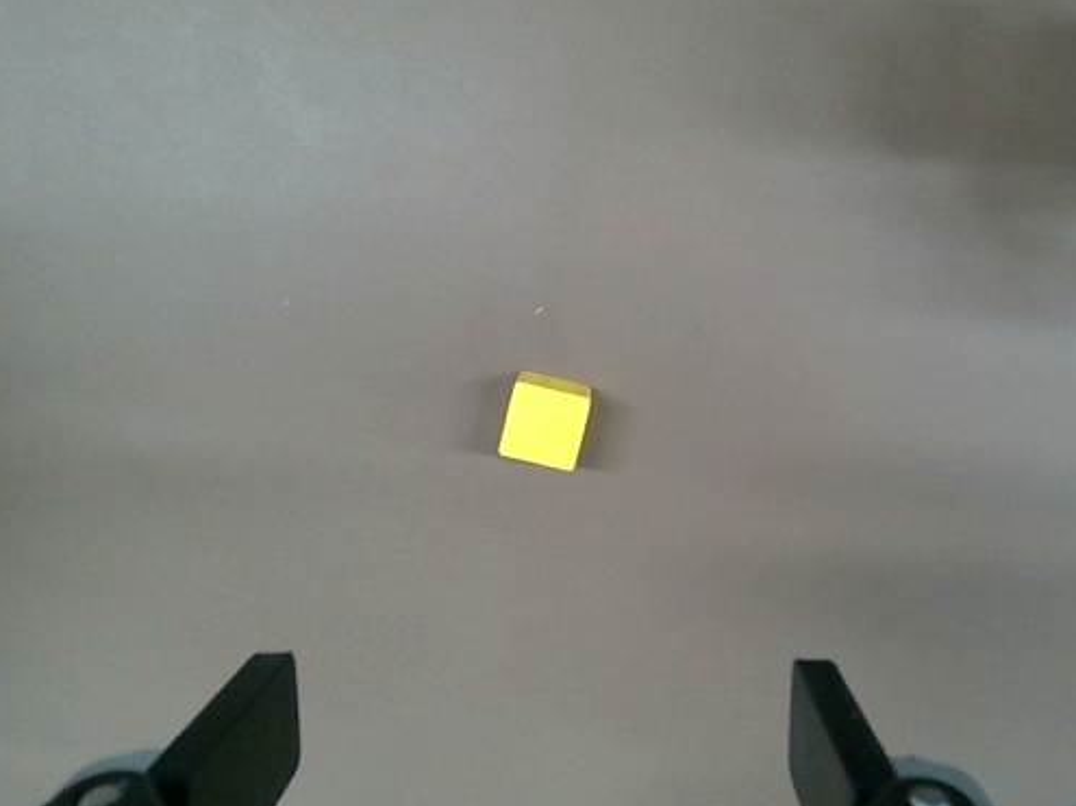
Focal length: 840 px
1. How wide is the block from the gripper's point of view? Use cm. Tell me briefly.
The block is approximately 5 centimetres in width.
2. What's the camera depth reading for the block? Use cm. Tell me briefly.
Looking through the camera, the block is about 53 centimetres away.
